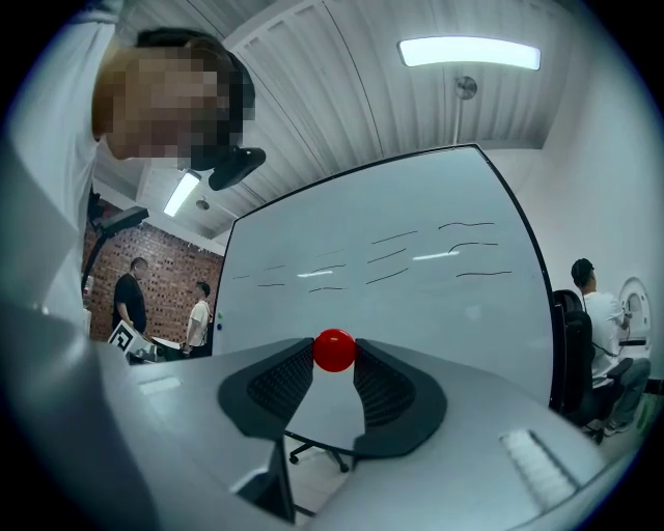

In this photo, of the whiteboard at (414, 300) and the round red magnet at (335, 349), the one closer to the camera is the round red magnet.
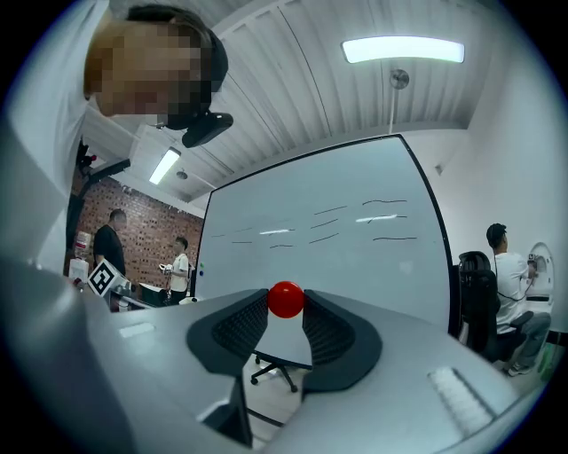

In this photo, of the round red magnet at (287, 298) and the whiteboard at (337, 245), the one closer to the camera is the round red magnet.
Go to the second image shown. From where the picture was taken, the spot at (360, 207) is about 451 mm away.
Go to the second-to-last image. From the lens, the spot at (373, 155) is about 1686 mm away.
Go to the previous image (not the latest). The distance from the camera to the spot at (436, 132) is 1246 mm.
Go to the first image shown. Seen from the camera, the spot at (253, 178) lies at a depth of 1944 mm.
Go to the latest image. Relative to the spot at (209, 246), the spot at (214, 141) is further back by 1046 mm.
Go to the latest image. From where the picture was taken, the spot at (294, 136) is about 1807 mm away.
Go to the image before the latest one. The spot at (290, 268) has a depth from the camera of 541 mm.
